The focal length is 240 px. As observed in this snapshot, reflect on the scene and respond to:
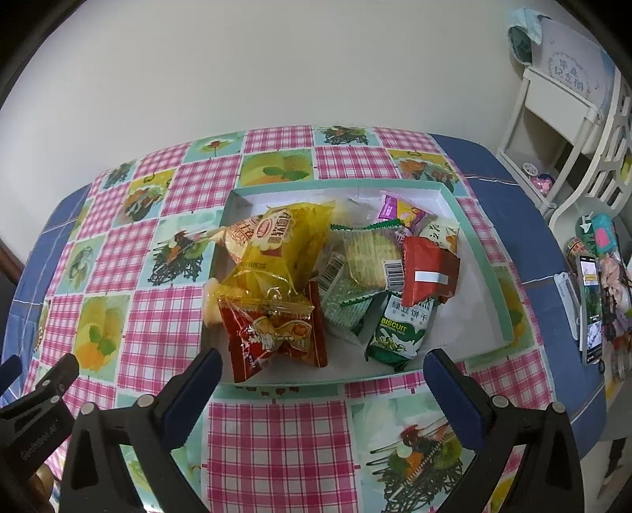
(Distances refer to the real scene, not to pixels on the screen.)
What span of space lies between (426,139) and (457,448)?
1.712 ft

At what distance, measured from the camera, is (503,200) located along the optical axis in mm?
333

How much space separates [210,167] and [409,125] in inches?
16.25

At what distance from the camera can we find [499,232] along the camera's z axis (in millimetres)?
292

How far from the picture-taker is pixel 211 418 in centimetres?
17.6

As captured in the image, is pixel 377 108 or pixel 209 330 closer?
pixel 209 330

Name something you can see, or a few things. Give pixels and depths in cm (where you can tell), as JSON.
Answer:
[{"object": "red packet", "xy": [276, 339], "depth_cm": 17.1}, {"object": "blue cover", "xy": [513, 205], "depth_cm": 32.9}, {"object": "worktop", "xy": [166, 315], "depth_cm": 22.9}, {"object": "snacks", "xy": [316, 276]}, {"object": "phone", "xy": [590, 311]}, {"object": "shallow box", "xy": [479, 257], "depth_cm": 23.9}]

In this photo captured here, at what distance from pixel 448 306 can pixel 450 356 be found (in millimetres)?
53

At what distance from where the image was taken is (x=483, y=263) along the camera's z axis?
0.233 meters

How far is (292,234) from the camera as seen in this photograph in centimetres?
16.6

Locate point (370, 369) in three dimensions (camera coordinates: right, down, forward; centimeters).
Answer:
(4.4, 8.1, 20.1)

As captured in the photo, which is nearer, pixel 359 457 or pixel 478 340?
pixel 359 457

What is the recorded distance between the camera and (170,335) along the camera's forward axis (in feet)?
0.713

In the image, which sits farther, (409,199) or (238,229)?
(409,199)

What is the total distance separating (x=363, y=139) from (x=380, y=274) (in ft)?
1.045

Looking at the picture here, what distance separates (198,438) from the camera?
162 millimetres

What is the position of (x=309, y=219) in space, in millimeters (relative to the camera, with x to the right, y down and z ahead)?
(-8, -45, 183)

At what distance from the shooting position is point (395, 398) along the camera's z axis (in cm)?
18.9
